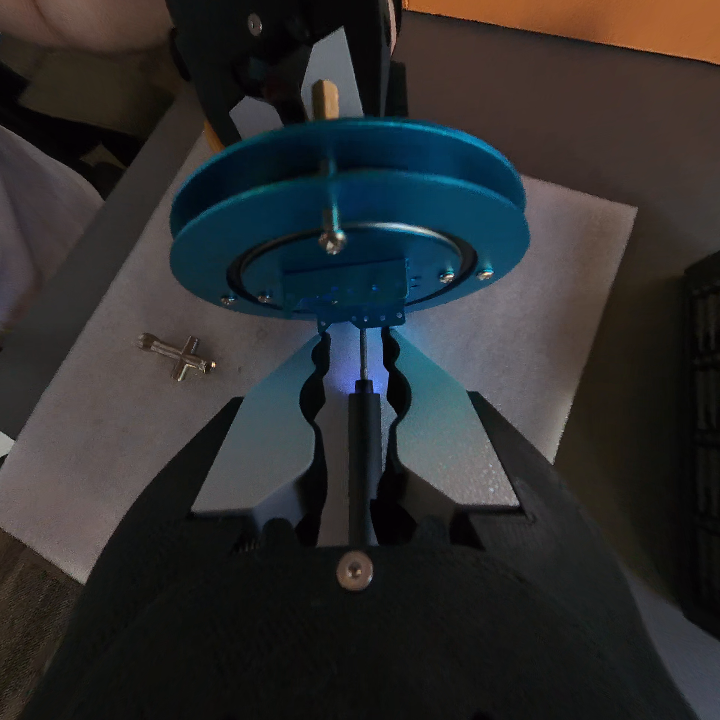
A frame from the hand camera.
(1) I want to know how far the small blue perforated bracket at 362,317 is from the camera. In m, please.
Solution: 0.126
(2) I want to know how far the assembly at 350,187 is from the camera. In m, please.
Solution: 0.061
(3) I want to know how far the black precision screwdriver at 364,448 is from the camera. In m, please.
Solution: 0.148
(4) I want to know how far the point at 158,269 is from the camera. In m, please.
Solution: 0.196
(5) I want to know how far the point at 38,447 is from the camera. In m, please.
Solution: 0.179
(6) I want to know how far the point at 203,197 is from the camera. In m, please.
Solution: 0.072
